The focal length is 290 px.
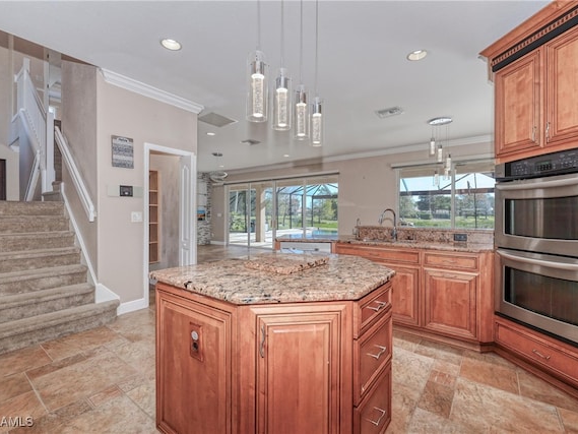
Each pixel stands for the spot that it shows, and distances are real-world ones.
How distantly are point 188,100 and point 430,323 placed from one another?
3.78 metres

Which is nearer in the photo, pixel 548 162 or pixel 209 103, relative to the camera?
pixel 548 162

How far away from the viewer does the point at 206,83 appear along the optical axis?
3246 millimetres

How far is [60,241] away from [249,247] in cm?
641

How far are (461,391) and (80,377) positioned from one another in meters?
2.68

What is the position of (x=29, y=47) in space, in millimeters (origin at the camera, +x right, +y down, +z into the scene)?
(-3549, -2328, 3970)

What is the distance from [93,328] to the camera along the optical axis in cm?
293

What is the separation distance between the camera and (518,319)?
7.45ft

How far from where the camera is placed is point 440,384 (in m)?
2.06

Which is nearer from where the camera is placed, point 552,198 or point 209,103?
point 552,198

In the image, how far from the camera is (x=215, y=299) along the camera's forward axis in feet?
3.98

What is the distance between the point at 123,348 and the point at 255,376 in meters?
1.98

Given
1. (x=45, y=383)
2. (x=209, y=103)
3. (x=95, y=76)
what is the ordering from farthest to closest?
1. (x=209, y=103)
2. (x=95, y=76)
3. (x=45, y=383)

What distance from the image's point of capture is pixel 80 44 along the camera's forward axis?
2.51m

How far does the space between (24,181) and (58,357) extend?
14.6 feet

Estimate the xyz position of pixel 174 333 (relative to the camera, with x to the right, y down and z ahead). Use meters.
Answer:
(-0.55, 0.56, 1.40)

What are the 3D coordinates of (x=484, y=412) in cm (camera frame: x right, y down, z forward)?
(120, 119, 178)

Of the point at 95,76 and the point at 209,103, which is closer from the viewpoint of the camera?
the point at 95,76

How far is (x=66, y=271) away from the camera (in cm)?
307

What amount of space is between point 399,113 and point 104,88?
12.2ft

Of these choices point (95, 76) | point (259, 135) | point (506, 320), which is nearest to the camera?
point (506, 320)

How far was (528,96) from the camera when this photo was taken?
84.5 inches

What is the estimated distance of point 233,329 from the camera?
115 cm
